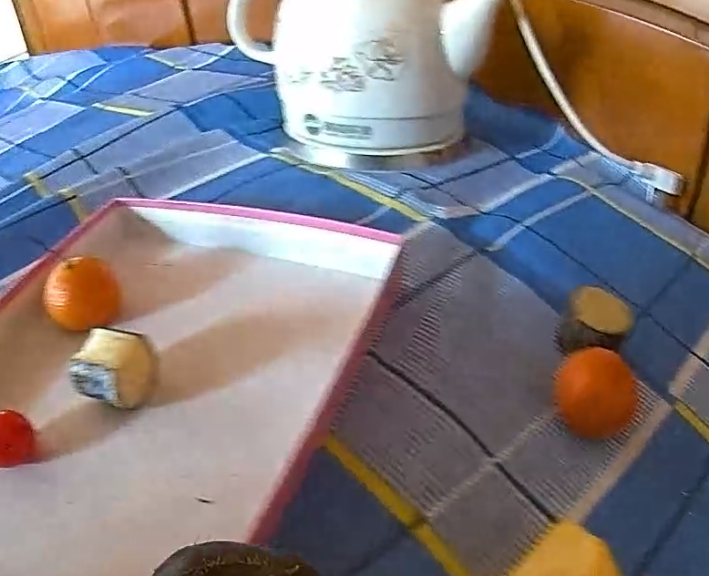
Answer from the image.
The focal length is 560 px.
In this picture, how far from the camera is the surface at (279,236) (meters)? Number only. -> 0.311
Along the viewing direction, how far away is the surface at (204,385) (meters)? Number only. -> 0.243
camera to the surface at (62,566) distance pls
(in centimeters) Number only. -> 16.8
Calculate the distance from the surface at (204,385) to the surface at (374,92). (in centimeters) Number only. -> 24.8
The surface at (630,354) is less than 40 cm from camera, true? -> yes
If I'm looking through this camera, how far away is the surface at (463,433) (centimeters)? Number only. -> 22.8
